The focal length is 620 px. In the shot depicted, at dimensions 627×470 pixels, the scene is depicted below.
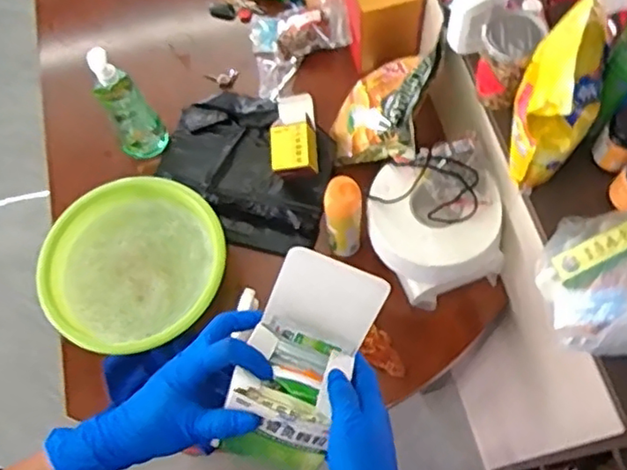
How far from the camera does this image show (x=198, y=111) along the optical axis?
1318 mm

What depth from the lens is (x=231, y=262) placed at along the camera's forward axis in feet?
3.853

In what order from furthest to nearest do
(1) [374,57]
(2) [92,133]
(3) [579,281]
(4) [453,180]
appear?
(2) [92,133] → (1) [374,57] → (4) [453,180] → (3) [579,281]

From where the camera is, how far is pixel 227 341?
18.56 inches

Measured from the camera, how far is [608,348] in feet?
2.629

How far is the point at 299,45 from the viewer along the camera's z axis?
1.348 meters

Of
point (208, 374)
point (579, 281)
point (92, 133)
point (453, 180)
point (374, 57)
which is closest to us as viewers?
point (208, 374)

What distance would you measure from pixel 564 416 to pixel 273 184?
2.291 feet

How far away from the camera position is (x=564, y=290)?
0.863m

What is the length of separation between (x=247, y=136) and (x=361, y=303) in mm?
877

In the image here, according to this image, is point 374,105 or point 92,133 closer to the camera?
point 374,105

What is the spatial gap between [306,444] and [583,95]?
0.645 metres

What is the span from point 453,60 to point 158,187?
61.6cm

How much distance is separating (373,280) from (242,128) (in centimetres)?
90.2

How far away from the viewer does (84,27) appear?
1.711 meters

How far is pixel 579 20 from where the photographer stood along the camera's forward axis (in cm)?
77.4

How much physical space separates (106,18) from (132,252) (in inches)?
33.96

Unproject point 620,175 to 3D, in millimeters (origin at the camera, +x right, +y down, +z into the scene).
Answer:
(462, -89, 909)

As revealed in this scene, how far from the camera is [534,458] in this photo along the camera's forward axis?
1.225m

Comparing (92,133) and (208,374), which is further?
(92,133)

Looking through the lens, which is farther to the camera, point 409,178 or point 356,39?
point 356,39

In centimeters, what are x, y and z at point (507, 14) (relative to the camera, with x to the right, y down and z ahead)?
(29.8, -33.9, 93.4)

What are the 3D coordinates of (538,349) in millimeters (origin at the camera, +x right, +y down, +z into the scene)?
(421, 215, 1136)
